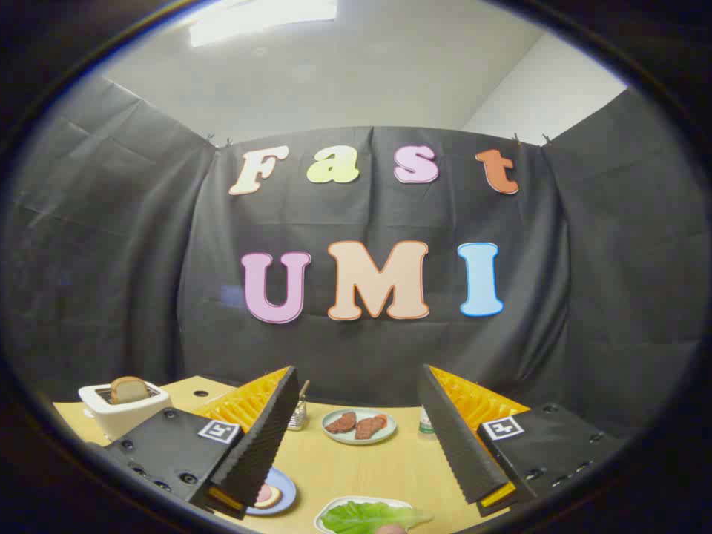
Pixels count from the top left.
Say which is nearer to the lens: the spot at x=248, y=175 or the point at x=359, y=427. Answer: point at x=359, y=427
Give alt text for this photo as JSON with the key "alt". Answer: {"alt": "Fisheye view of a two-finger gripper over a wooden table with plates of food and a toaster, in front of a black curtain with colourful letters."}
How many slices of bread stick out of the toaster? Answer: One slice
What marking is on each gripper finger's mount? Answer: Each has a small black-and-white square marker, like a fiducial tag.
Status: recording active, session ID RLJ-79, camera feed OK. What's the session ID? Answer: RLJ-79
Compute the depth of the spot at x=236, y=282 in camera coordinates. Use cm. Leave out the unit. Answer: 93.5
What distance separates the spot at x=348, y=311 from the camera (cm)? Leave out the unit. Answer: 85.2
